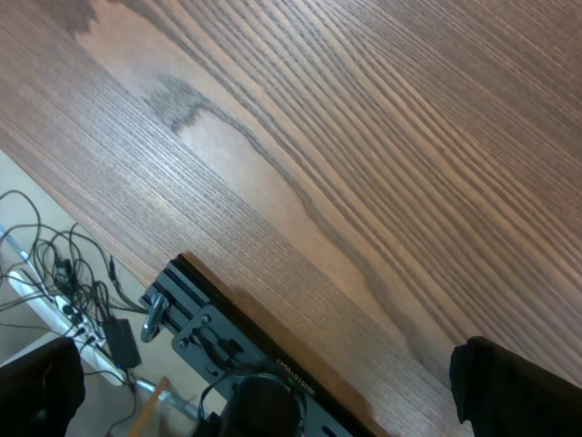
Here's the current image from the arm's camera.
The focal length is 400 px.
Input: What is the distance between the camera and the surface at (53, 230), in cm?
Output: About 150.8 cm from the camera.
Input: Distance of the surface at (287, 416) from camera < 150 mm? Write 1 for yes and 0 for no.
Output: 0
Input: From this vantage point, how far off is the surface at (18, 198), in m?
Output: Somewhere near 1.510 m.
